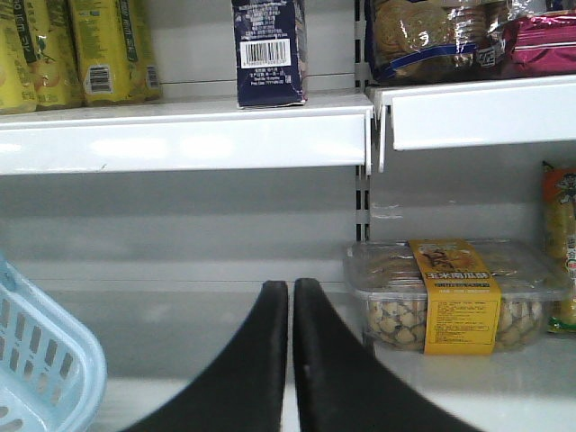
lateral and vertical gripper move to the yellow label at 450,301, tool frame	17 cm to the right and 20 cm down
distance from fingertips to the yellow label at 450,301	40 cm
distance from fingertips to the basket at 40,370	35 cm
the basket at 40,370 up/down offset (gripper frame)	20 cm down
